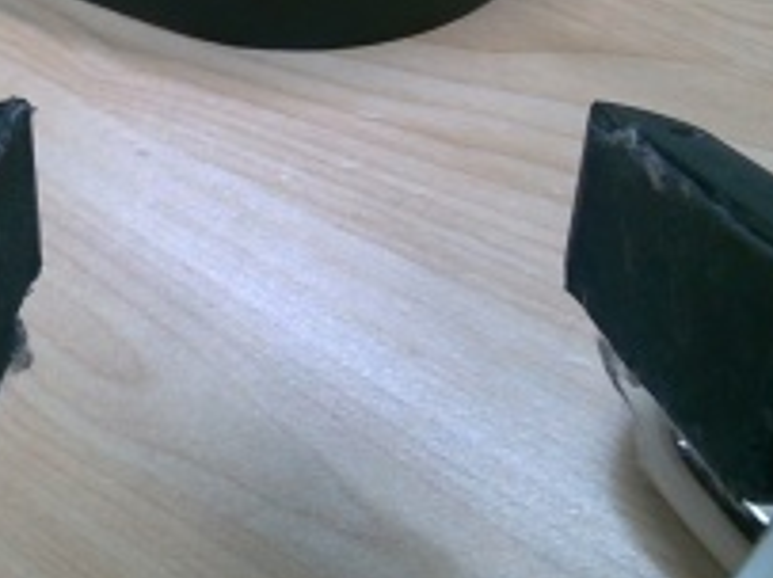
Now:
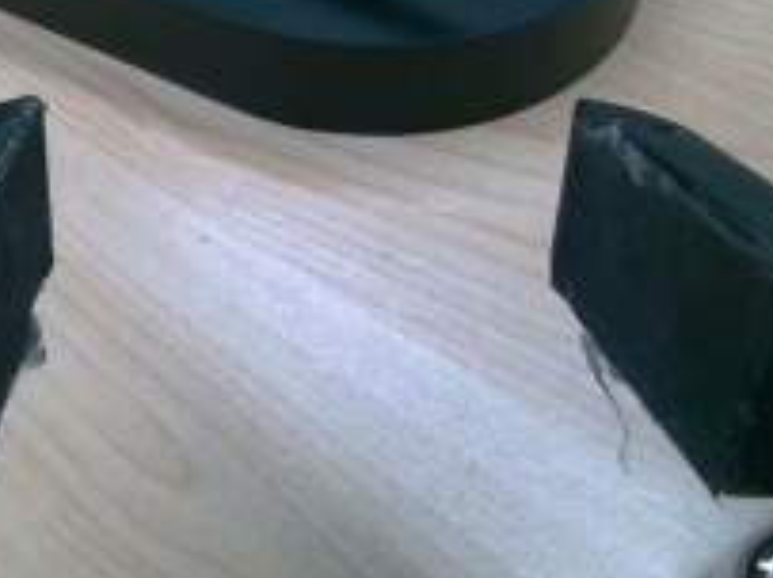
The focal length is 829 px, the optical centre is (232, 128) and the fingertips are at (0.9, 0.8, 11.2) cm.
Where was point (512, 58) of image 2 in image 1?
out of view
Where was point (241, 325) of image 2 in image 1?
[183, 229]
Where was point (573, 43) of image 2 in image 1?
out of view
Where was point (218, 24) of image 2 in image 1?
out of view
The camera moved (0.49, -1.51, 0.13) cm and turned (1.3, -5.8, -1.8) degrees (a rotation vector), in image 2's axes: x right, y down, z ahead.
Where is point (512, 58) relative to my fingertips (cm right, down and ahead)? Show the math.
Match in image 1: out of view, so can't triangulate
Depth by eye ≈ 18.5 cm
Right of the camera = (x - centre x) · depth / focal length = (512 - 232) · 18.5 / 829 = 6.2 cm
Down from the camera = (y - centre y) · depth / focal length = (58 - 128) · 18.5 / 829 = -1.6 cm
Offset = (right, down, depth) - fingertips = (6.2, -1.6, 18.5) - (0.9, 0.8, 11.2) = (5.3, -2.4, 7.3) cm
Between the fingers? no
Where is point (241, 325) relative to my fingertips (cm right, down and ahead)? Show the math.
Match in image 1: (183, 229)
Lens distortion: small
With the camera's turn undone = (183, 229) rotated by (-1.3, 5.8, 1.8) degrees = (264, 248)
Shift in y = 248 - 325 = -77 px
Pixels from centre = 248 - 128 = 120 px
Depth = (focal length · move down - pixels from centre · move ahead) / shift = (829 · (-1.51) - 120 · 0.13) / (-77) = (-1251.79 - 15.6) / (-77) = -1267.39 / (-77) = 16.5 cm
Right of the camera = (x - centre x) · depth / focal length = (241 - 232) · 16.5 / 829 = 0.2 cm
Down from the camera = (y - centre y) · depth / focal length = (325 - 128) · 16.5 / 829 = 3.9 cm
Offset = (right, down, depth) - fingertips = (0.2, 3.9, 16.5) - (0.9, 0.8, 11.2) = (-0.7, 3.1, 5.3) cm
Between the fingers? no
